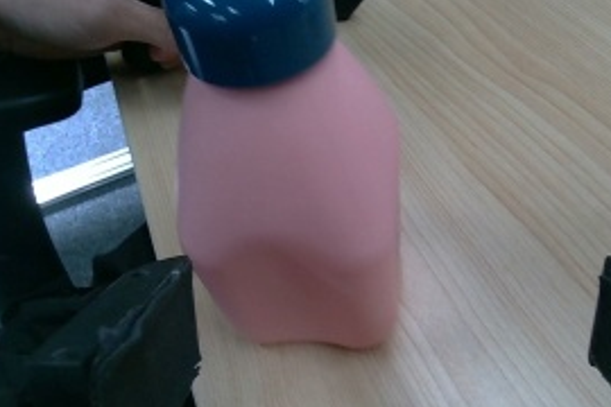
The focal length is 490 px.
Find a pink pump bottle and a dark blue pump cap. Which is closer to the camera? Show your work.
Pink pump bottle: pixel (288, 206), depth ≈ 12.9 cm
Dark blue pump cap: pixel (252, 28), depth ≈ 10.1 cm
Compare the depths: 10.1 < 12.9
Answer: dark blue pump cap
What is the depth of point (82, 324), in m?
0.071
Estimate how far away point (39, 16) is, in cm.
24.8
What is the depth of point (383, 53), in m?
0.308
